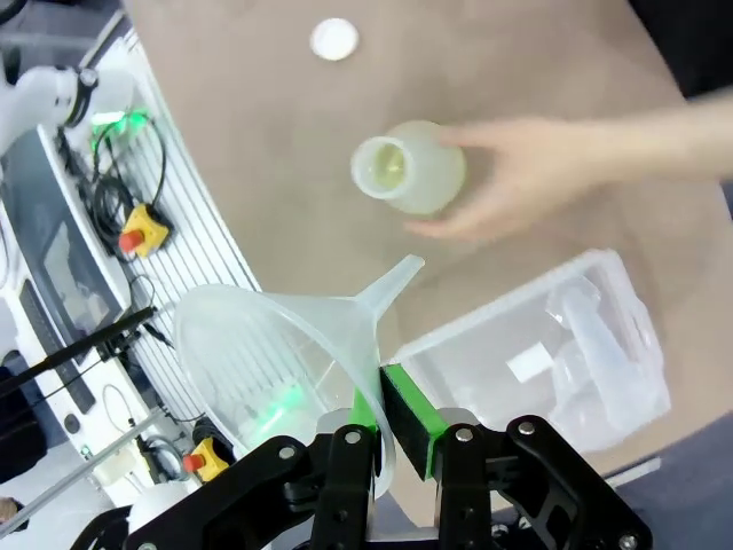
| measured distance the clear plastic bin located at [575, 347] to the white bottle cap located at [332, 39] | 474mm |
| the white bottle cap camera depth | 438mm |
